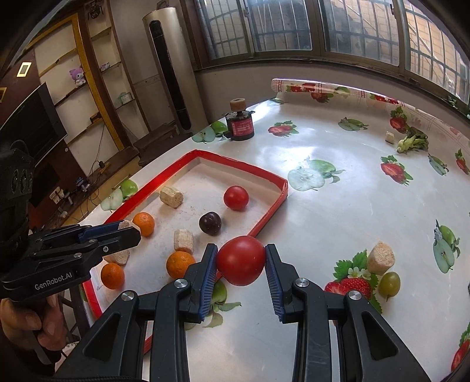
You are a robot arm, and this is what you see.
Using the camera axes x forward, y left, z up, what are the x, y, z coordinates of the beige chunk in centimetres?

(13.3, -14.0, -5.6)

